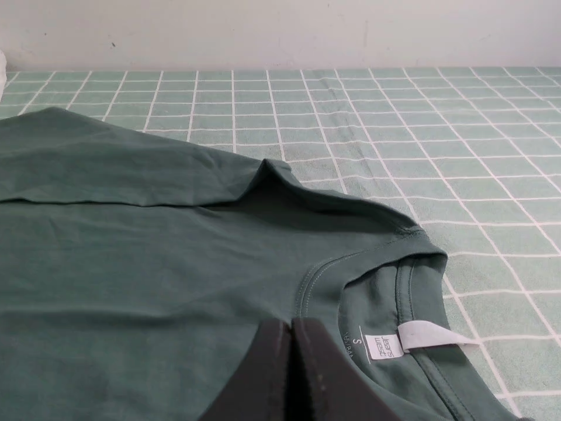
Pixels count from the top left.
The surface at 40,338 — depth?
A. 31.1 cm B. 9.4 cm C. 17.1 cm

A

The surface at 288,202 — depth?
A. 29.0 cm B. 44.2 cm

B

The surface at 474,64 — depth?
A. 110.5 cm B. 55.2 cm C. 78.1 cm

C

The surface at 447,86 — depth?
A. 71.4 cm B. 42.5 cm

A

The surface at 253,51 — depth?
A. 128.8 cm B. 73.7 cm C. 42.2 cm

B

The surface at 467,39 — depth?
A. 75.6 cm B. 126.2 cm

A

